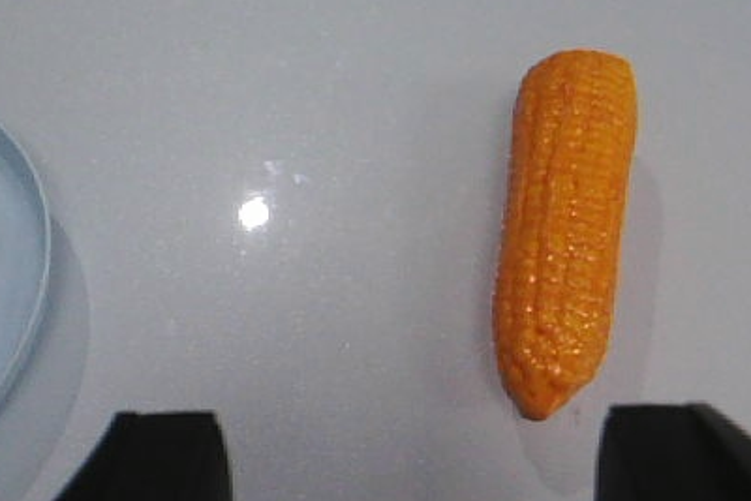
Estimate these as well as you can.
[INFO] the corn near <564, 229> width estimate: 3.9 cm.
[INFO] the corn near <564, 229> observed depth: 29.9 cm.
